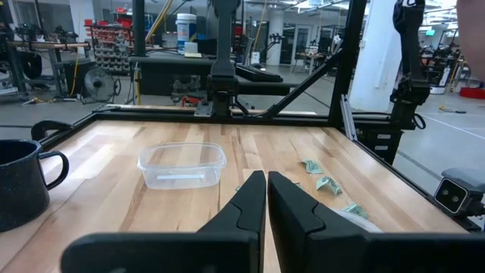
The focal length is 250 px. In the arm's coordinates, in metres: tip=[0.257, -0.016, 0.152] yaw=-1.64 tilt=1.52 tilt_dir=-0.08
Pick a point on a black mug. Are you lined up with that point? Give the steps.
Black mug: at (23, 182)
Going straight down, the gripper lands: below the picture
Gap right in the picture ≈ -0.282 m
Gap up in the picture ≈ 0.170 m
Picture right, in the arm's axes = (cos(yaw), sin(yaw)) = (cos(-1.64), sin(-1.64)) = (-0.069, -0.998)
Picture up, in the arm's axes = (-sin(yaw), cos(yaw)) = (0.998, -0.069)
Move = gap right * picture right + gap up * picture up = -0.282 * (-0.069, -0.998) + 0.170 * (0.998, -0.069) = (0.189, 0.270) m
New position = tip + move = (0.257, -0.016) + (0.189, 0.270) = (0.446, 0.254) m
Length of the move = sqrt(0.189^2 + 0.270^2) = 0.330 m
Lined up (within 0.02 m)? 0.330 >= 0.02, so no
